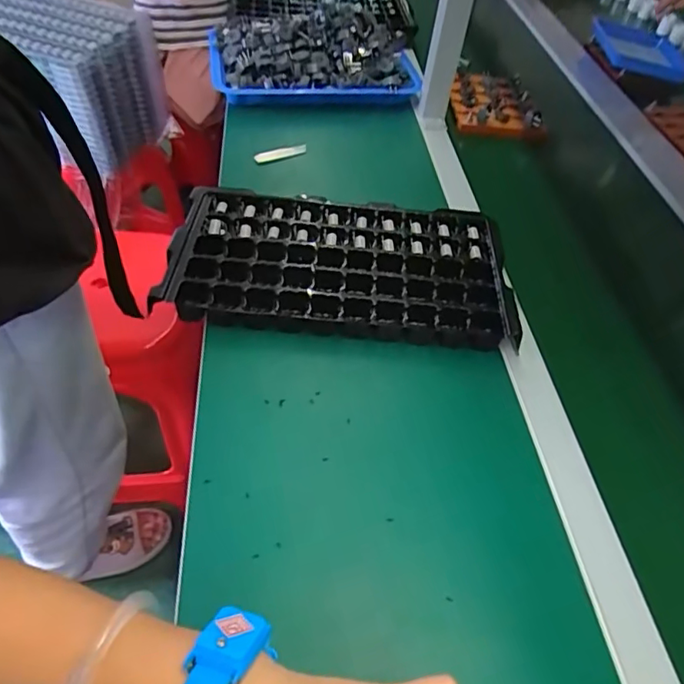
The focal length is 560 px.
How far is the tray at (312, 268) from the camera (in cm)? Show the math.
Edges: (148, 293), (522, 330)
Physical size ~ 40.9 cm
Size in pixels = sqrt((522 - 148)**2 + (330 - 293)**2) = 376 px
Distance = focal length * physical size / size in pixels = 560 * 40.9 / 376 = 60.9 cm
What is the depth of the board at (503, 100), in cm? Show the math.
Edges: (449, 103), (540, 112)
Physical size ~ 15.1 cm
Size in pixels = sqrt((540 - 449)**2 + (112 - 103)**2) = 91 px
Distance = focal length * physical size / size in pixels = 560 * 15.1 / 91 = 92.9 cm
